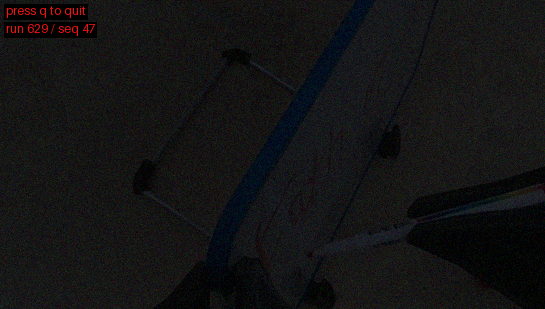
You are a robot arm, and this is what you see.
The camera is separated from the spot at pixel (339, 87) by 17.1 centimetres.
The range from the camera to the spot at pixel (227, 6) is 40.9 centimetres.
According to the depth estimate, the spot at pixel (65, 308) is 27.8 centimetres from the camera.
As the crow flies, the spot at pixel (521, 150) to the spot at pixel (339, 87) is 36.5 centimetres.
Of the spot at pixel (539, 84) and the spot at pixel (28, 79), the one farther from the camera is the spot at pixel (539, 84).
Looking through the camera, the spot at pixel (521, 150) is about 45.8 centimetres away.
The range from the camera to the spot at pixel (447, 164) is 42.2 centimetres.
